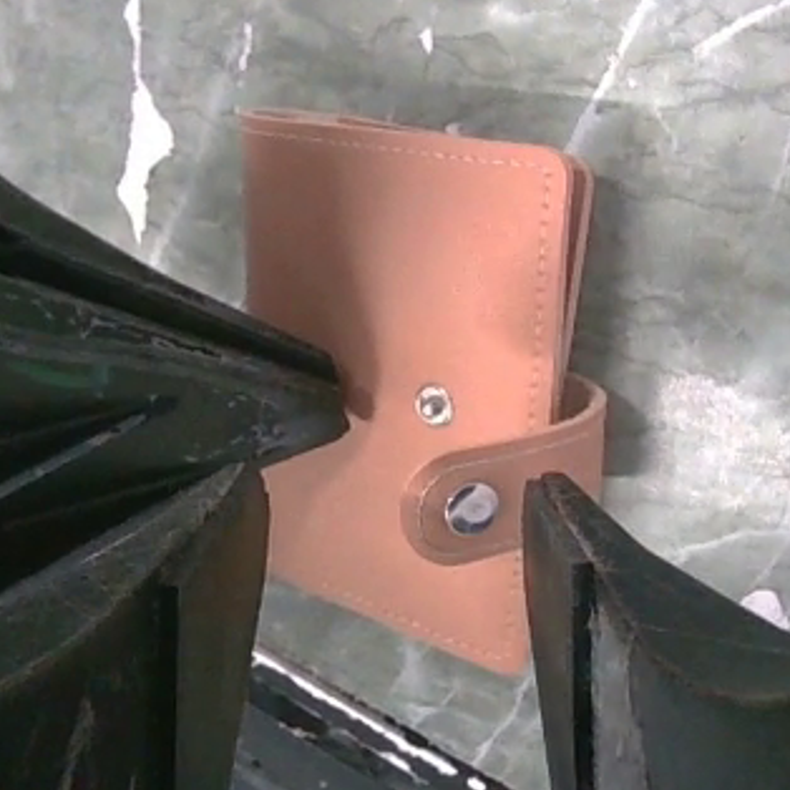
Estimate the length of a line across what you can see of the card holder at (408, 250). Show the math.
Physical span ~ 10.4 cm
Edge pixels: (419, 131), (435, 644)
Span in the image = sqrt((435 - 419)**2 + (644 - 131)**2) = 513 px
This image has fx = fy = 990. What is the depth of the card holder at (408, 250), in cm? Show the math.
Distance = focal length * physical span / span in the image = 990 * 10.4 / 513 = 20.1 cm
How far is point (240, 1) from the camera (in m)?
0.214
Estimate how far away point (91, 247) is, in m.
0.177
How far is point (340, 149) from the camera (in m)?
0.185
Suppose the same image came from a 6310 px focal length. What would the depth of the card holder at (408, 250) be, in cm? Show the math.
Distance = focal length * physical span / span in the image = 6310 * 10.4 / 513 = 127.9 cm
